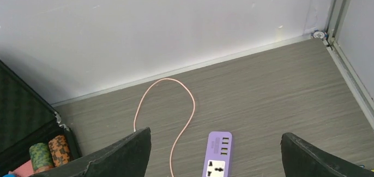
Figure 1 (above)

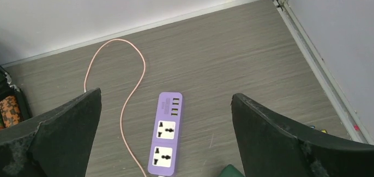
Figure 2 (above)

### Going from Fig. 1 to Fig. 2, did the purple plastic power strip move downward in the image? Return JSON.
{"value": "no"}

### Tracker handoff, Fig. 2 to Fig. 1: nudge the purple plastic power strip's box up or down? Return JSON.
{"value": "down"}

